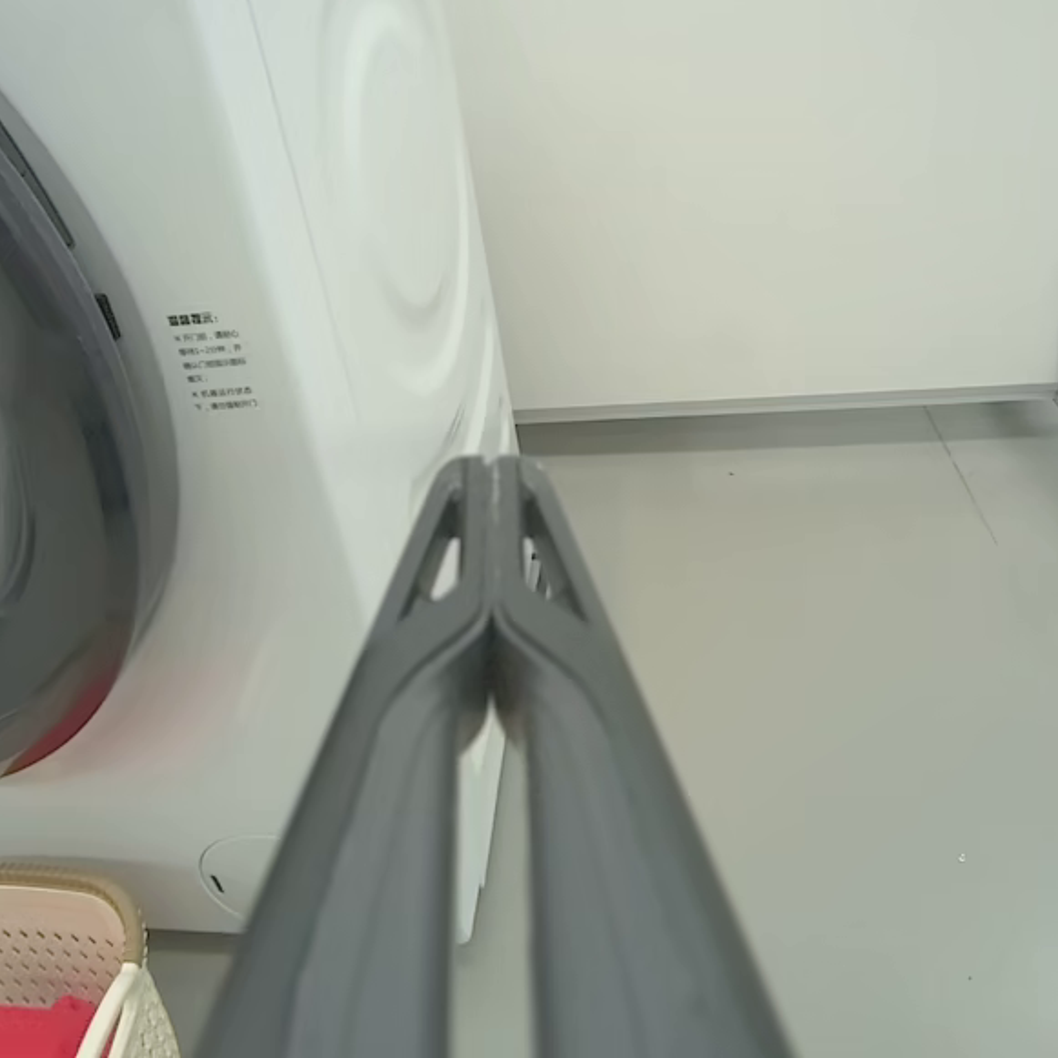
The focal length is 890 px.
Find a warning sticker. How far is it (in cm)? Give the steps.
Position in the image: (208, 345)
Opposite edges: (203, 312), (222, 412)
Size in the image = sqrt((222 - 203)**2 + (412 - 312)**2) = 102 px
Physical size ~ 4.0 cm
Distance from the camera = focal length * physical size / size in the image = 890 * 4.0 / 102 = 34.9 cm
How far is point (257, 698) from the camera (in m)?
0.432
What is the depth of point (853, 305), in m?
0.811
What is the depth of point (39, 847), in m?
0.525
